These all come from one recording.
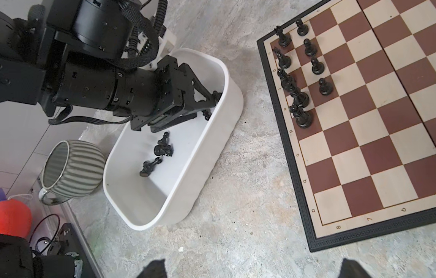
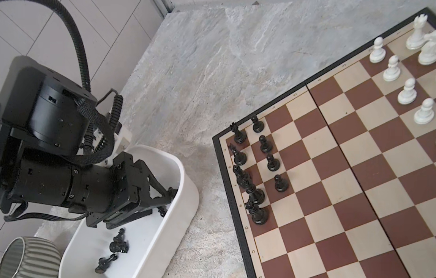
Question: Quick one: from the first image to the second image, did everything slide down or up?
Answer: down

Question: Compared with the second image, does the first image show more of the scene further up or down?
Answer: down

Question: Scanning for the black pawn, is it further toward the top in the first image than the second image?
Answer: yes

